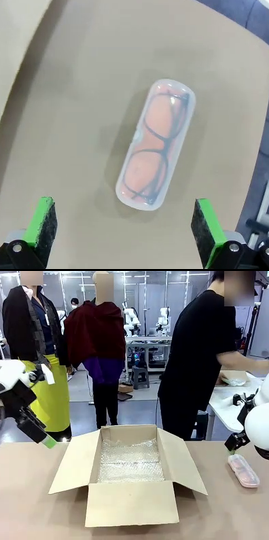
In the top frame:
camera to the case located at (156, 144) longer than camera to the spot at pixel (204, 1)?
no
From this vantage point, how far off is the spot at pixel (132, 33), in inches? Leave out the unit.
12.4
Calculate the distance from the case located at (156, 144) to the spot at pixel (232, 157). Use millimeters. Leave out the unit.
124
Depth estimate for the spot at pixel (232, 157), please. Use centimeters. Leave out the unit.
34.6
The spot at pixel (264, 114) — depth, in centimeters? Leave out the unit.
36.6
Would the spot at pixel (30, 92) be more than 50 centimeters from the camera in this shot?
no
